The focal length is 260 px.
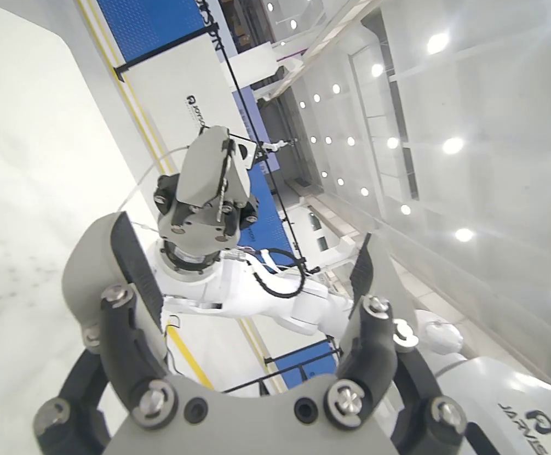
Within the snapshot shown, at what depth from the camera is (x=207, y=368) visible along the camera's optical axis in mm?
2189

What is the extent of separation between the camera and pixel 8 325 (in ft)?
0.700

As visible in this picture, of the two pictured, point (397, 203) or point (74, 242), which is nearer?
point (74, 242)

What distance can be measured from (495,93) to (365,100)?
3973 millimetres

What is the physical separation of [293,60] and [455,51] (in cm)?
551.8

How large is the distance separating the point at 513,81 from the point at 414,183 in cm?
393.2

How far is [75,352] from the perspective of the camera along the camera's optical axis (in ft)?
0.923

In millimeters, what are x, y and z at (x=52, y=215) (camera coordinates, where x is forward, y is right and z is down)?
(313, -290, -15)

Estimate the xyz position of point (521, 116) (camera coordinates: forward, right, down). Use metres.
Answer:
(6.266, 5.933, -2.667)

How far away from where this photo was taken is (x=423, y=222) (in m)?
9.515

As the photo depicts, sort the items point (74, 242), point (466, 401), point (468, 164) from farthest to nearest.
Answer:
point (468, 164), point (466, 401), point (74, 242)

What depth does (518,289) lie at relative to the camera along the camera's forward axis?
7.451 meters

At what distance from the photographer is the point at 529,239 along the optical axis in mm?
7030

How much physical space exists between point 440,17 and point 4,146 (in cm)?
954.8

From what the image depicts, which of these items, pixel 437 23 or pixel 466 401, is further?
pixel 437 23

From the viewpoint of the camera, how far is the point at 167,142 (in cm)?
288.8

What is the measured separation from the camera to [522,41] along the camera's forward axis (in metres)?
5.516
